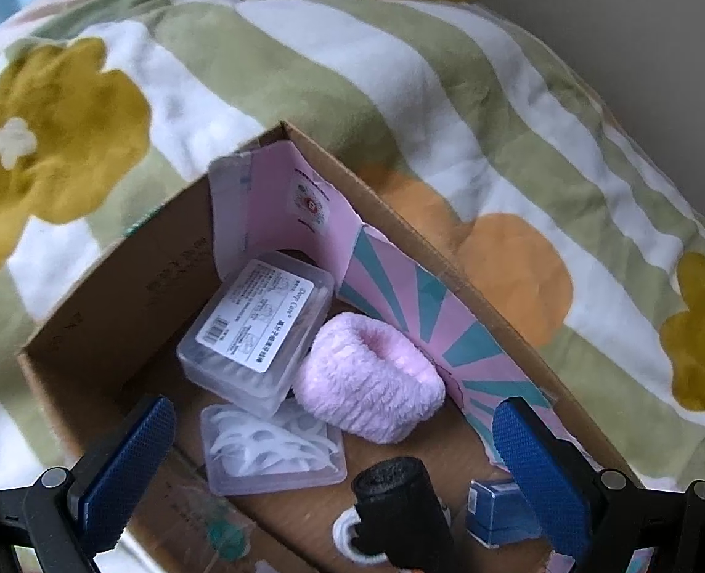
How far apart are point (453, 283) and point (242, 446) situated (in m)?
0.146

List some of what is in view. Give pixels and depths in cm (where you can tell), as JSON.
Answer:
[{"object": "clear plastic case", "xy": [256, 333]}, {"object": "small blue box", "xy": [496, 512], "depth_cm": 17.9}, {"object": "open box", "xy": [101, 308], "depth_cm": 16.0}, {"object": "fluffy pink band", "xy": [366, 382]}, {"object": "soft blanket", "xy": [397, 37], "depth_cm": 28.8}, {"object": "black roll", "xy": [410, 524], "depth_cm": 15.3}]

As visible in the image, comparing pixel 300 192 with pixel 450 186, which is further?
pixel 450 186

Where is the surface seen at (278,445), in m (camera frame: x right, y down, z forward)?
(-0.042, 0.091, 0.201)

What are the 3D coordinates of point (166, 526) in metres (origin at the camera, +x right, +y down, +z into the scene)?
(-0.081, 0.106, 0.128)

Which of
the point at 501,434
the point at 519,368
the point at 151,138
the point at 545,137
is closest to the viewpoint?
the point at 501,434

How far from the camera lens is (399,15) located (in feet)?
0.990

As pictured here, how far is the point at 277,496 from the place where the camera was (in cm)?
20.4

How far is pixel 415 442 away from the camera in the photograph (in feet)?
0.743

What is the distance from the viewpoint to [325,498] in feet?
0.681

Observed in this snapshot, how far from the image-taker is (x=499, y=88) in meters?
0.308

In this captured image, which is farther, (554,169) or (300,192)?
(554,169)

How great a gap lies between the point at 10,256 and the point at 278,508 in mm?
246

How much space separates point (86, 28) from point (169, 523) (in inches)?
19.32

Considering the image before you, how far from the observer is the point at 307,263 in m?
0.233

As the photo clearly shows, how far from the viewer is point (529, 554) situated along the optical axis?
202mm

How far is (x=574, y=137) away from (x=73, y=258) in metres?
0.439

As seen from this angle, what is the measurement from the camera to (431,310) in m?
0.181
